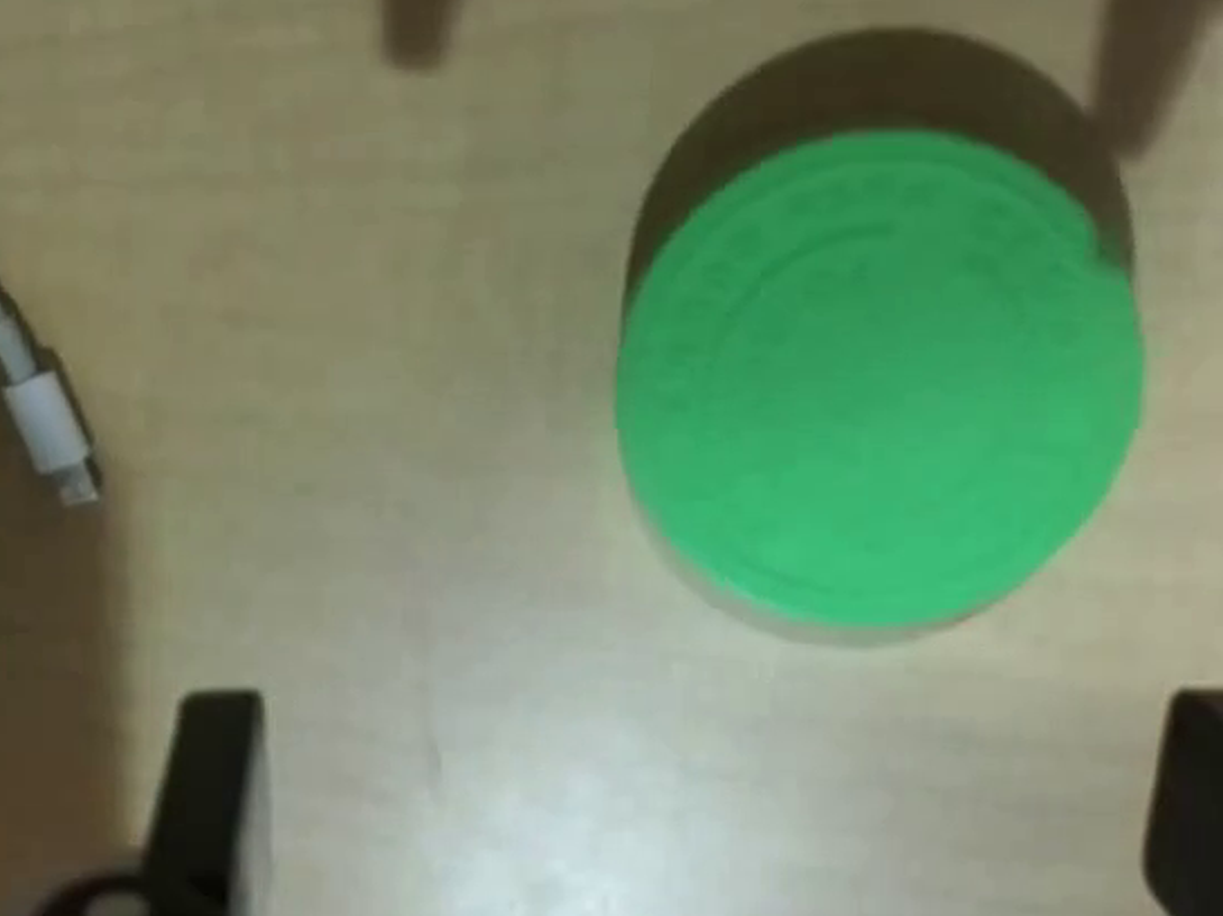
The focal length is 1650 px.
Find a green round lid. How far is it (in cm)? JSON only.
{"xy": [885, 317], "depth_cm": 22.2}
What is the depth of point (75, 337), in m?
0.260
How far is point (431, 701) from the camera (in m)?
0.273
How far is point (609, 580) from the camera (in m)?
0.261
